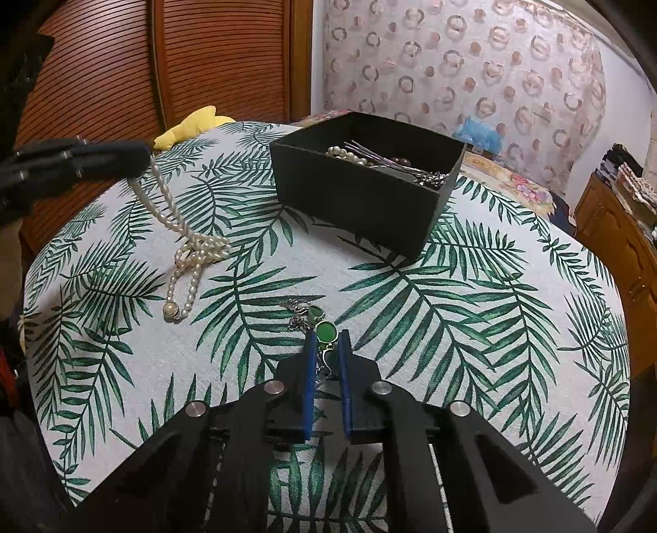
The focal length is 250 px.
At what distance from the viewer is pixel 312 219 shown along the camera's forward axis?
196 millimetres

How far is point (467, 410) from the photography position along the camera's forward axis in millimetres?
63

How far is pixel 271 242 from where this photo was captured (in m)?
0.180

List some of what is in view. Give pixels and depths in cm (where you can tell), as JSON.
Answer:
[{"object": "palm-leaf cloth", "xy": [471, 327], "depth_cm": 13.5}, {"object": "black open box", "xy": [361, 196], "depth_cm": 15.7}, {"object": "green-stone silver bracelet", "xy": [322, 327]}, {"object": "necklace", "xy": [186, 251]}]

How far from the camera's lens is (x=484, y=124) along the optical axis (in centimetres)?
135.6

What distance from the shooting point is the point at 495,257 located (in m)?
0.172

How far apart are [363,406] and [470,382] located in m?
0.079

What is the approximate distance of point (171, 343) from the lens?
12.8 centimetres

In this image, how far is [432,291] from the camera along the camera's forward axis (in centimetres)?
15.2

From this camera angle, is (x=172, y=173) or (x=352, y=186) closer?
(x=352, y=186)

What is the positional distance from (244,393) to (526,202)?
123.6 centimetres

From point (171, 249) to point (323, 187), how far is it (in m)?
0.131

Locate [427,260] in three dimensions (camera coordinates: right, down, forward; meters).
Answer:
(0.071, -0.012, 0.170)

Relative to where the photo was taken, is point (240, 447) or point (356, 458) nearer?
point (240, 447)

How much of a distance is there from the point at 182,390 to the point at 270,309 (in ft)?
0.231

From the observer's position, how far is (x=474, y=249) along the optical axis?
0.177 metres

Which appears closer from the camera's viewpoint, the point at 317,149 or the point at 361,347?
the point at 361,347

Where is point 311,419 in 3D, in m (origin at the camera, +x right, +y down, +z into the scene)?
(-0.005, 0.044, 0.070)
